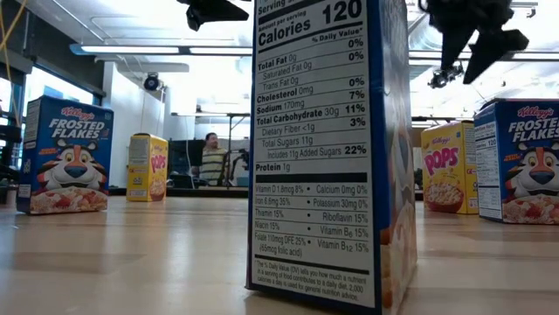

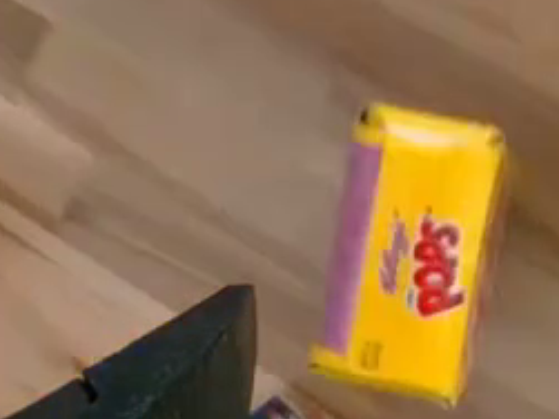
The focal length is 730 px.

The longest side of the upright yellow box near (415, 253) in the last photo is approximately 7.3 cm.
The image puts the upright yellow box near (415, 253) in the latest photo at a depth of 18.4 cm.
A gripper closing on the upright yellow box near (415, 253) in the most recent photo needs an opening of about 3.9 cm.
